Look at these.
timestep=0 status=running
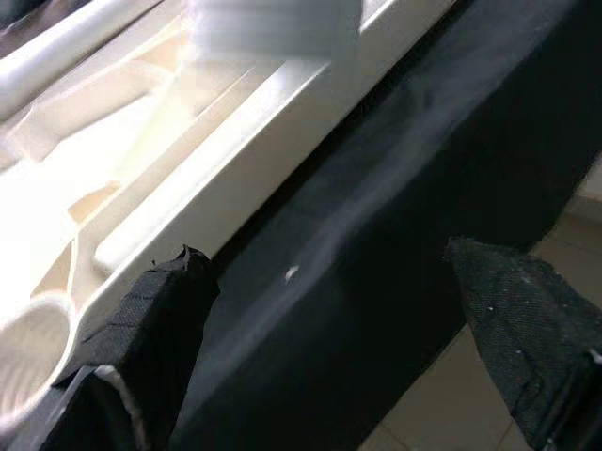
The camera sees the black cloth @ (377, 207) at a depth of 152 mm.
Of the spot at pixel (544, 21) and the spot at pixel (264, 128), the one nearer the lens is the spot at pixel (264, 128).
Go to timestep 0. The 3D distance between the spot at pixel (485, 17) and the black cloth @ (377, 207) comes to 127 mm.
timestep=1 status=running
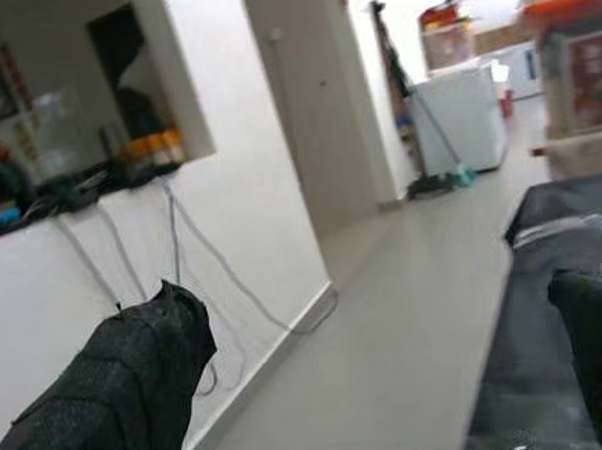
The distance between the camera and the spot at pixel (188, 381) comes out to 93 mm.
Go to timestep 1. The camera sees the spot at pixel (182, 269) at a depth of 1718 mm.
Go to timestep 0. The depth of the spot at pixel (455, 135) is 161 mm.
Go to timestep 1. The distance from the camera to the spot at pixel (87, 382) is 71 mm.
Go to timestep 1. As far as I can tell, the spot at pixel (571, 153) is 1125 mm from the camera.
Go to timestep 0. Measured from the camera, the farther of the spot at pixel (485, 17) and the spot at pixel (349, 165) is the spot at pixel (485, 17).
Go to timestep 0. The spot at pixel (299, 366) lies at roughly 145 mm from the camera.
